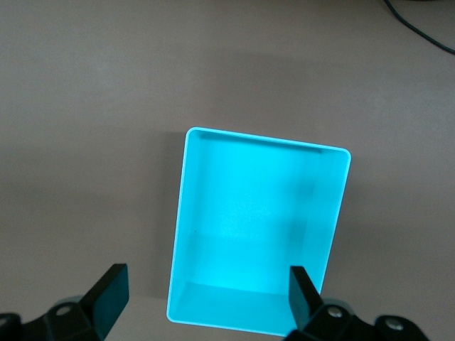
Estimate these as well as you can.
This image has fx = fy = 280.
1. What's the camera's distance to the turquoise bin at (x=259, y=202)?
around 498 mm
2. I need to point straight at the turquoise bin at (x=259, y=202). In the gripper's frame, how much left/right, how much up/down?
69 mm right and 35 mm down
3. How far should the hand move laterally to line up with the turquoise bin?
69 mm right
